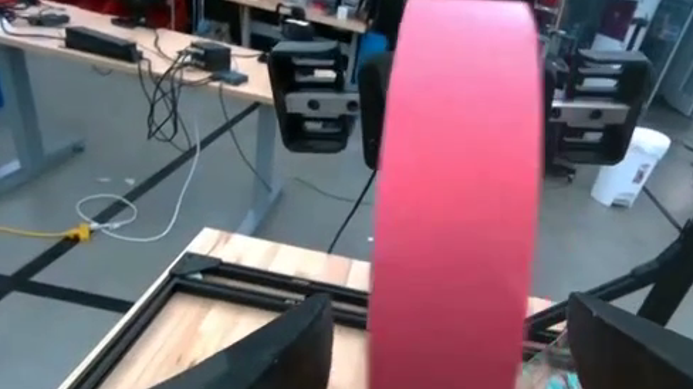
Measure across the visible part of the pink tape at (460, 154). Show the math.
Actual size ≈ 2.3 cm
Edges: (375, 228), (532, 242)
Size in the image = √((532 - 375)² + (242 - 228)²) = 158 px
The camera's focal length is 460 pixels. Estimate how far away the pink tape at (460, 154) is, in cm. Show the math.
Distance from the camera = focal length · actual size / size in the image = 460 · 2.3 / 158 = 6.7 cm
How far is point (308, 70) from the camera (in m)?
0.233
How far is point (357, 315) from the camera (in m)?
0.738
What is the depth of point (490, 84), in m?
0.073
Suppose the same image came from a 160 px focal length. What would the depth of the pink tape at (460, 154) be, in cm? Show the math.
Distance from the camera = focal length · actual size / size in the image = 160 · 2.3 / 158 = 2.3 cm
